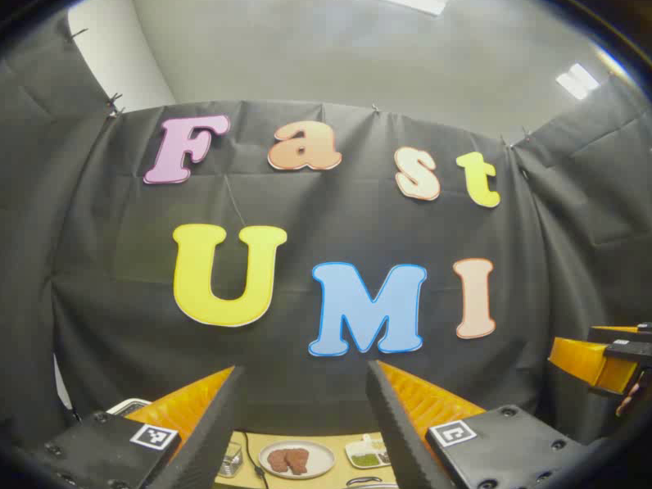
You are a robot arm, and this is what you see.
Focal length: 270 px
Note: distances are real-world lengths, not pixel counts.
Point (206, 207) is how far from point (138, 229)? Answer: 25.9 centimetres
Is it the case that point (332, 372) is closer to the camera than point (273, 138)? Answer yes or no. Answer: Yes
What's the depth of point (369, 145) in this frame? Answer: 95.5 centimetres
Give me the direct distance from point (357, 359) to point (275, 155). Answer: 82.8 centimetres
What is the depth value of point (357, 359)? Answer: 73.5 centimetres
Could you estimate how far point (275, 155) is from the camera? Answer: 87.5 centimetres
